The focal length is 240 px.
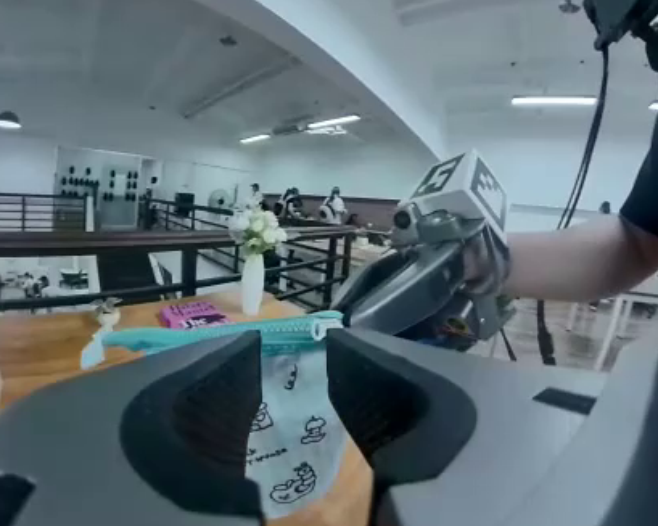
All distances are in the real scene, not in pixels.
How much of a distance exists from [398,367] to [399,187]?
213.45 inches

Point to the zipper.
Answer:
[209, 336]

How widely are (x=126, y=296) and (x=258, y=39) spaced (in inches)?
137.37

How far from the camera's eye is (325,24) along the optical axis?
1114 mm

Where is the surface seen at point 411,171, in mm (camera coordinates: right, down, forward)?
(1774, -1865, 4827)

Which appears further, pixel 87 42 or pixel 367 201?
pixel 367 201

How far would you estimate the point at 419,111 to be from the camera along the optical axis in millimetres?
2708

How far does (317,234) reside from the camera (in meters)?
1.535

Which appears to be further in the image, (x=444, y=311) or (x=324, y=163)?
(x=324, y=163)

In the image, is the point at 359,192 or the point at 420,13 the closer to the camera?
the point at 420,13

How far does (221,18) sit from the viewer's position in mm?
1784

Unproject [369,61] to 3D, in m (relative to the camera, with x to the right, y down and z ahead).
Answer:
(0.397, -1.630, 1.594)

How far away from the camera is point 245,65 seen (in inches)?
114.07

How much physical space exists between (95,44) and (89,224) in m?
3.187

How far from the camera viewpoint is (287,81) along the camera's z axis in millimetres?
3488

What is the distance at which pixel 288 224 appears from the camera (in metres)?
2.166

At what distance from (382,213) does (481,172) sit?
5.351 metres

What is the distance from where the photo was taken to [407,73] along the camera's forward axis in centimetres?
228.2
